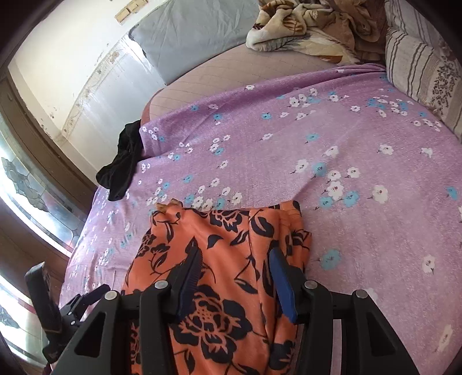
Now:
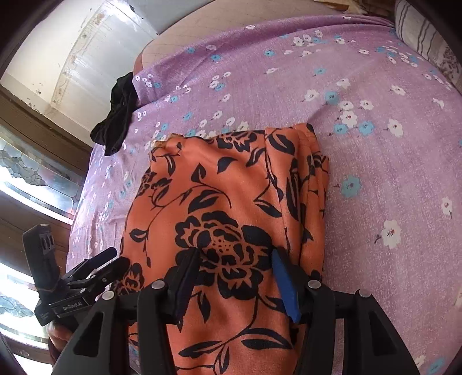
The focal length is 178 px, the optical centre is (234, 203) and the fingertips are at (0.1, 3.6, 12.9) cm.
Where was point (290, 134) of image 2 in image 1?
[271, 216]
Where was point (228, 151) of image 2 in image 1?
[217, 229]
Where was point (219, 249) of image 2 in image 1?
[202, 317]
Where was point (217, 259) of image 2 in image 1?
[200, 325]
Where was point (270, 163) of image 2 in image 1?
[251, 245]
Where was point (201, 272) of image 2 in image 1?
[188, 333]
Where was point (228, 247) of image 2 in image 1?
[209, 316]
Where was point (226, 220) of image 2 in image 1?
[210, 293]
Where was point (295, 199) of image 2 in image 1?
[270, 278]
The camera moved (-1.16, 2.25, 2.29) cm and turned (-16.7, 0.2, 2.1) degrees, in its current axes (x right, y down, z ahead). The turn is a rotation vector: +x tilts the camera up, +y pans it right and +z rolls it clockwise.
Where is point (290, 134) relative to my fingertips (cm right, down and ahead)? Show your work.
Same point in image 1: (271, 216)
Lens distortion: too large to triangulate
Depth: about 12.7 cm
Right of the camera: about 4.4 cm
Down from the camera: about -5.4 cm
Offset = (right, down, depth) - fingertips = (4.4, -5.4, 12.7) - (0.1, 3.6, 12.9) = (4.3, -9.0, -0.2) cm
Is that point where the fingertips would close? no
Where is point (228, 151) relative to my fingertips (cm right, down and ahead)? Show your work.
Same point in image 1: (217, 229)
Lens distortion: too large to triangulate
Depth: about 16.4 cm
Right of the camera = (x - centre x) * depth / focal length = (228 - 234) * 16.4 / 178 = -0.6 cm
Down from the camera = (y - centre y) * depth / focal length = (151 - 203) * 16.4 / 178 = -4.8 cm
Offset = (right, down, depth) - fingertips = (-0.6, -4.8, 16.4) - (0.1, 3.6, 12.9) = (-0.7, -8.4, 3.5) cm
Is that point where the fingertips would close? no
